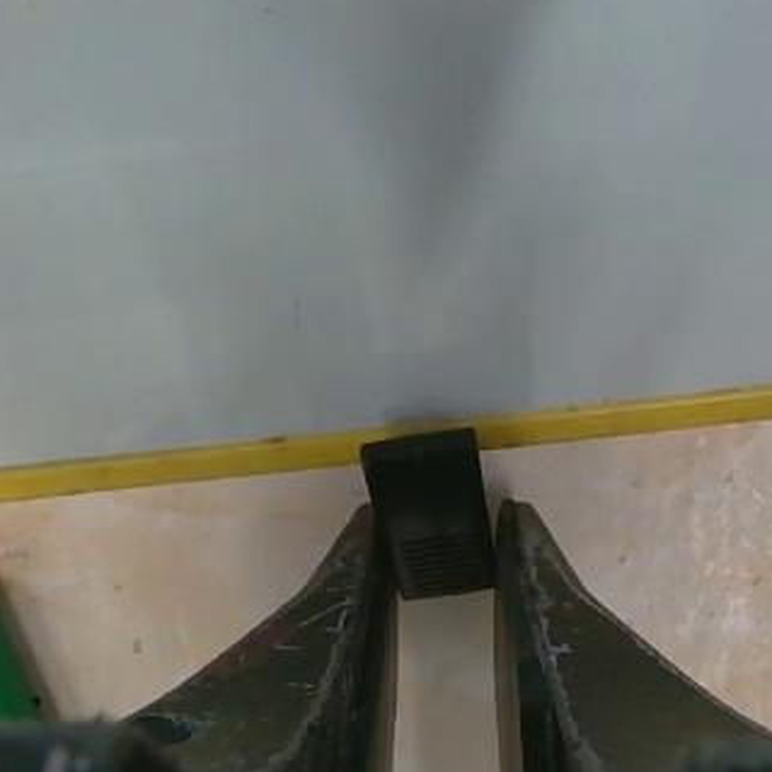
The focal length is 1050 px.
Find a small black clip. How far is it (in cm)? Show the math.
Location: (419, 468)
Opposite edges: (375, 523), (487, 506)
Apparent span = √((487 - 375)² + (523 - 506)²) = 113 px
Actual span ≈ 1.4 cm
Distance = focal length · actual span / apparent span = 1050 · 1.4 / 113 = 13.0 cm
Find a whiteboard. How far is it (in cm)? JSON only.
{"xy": [42, 129], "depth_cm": 9.2}
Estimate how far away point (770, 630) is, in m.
0.155
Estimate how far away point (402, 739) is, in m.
0.153
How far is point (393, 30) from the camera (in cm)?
8.9
